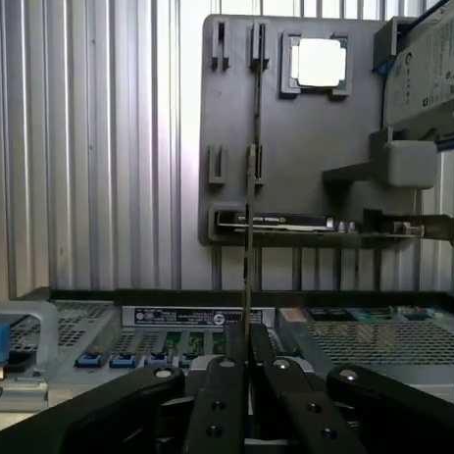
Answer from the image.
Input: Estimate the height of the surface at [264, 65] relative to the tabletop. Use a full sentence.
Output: Relative to the tabletop, the height of the surface at [264, 65] is 0.016 m.
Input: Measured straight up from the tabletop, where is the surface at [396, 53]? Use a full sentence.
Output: Measured up from the tabletop, the surface at [396, 53] is at 0.032 m.
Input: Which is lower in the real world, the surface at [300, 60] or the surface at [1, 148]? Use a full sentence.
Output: The one that's lower is the surface at [1, 148].
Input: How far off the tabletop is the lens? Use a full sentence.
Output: The camera is 0.373 m above the tabletop.
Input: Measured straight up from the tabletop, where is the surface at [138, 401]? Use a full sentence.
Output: Relative to the tabletop, the height of the surface at [138, 401] is 0.283 m.
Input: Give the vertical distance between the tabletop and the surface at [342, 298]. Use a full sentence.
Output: Measured up from the tabletop, the surface at [342, 298] is at 0.017 m.
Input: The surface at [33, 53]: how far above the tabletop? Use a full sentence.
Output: Measured up from the tabletop, the surface at [33, 53] is at 0.000 m.
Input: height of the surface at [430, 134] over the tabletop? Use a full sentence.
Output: Relative to the tabletop, the height of the surface at [430, 134] is 0.086 m.
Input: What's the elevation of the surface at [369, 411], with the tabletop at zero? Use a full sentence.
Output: Measured up from the tabletop, the surface at [369, 411] is at 0.284 m.
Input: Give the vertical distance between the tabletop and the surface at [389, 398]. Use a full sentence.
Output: The surface at [389, 398] is 0.288 m above the tabletop.
